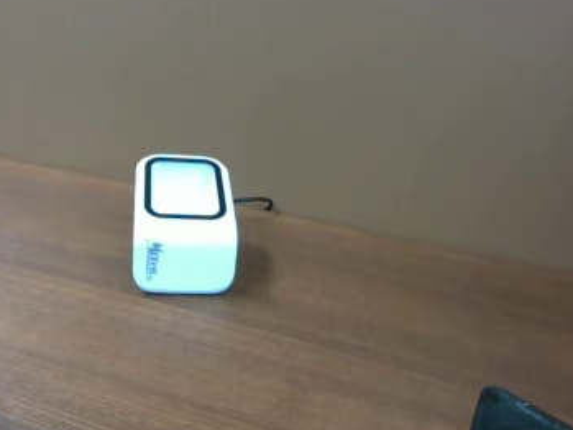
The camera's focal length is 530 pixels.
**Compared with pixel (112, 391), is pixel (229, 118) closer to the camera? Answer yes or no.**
no

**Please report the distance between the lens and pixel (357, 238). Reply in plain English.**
Close to 0.619m.

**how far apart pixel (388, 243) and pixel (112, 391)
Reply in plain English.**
About 0.367m.

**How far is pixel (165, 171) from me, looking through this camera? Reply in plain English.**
Roughly 0.492m from the viewpoint.

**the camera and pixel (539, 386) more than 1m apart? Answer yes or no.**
no

